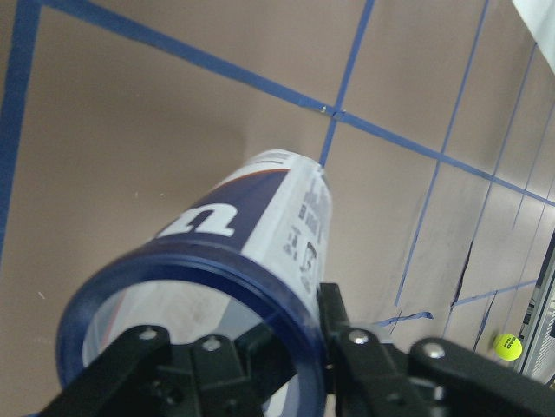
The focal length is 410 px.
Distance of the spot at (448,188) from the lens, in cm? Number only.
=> 58.9
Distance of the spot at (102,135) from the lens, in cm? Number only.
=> 23.5
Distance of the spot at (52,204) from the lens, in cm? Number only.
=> 22.7
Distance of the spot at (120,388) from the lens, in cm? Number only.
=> 8.9
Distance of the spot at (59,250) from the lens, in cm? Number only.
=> 23.6
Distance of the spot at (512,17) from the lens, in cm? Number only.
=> 58.5
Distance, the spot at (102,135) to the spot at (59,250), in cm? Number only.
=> 7.1
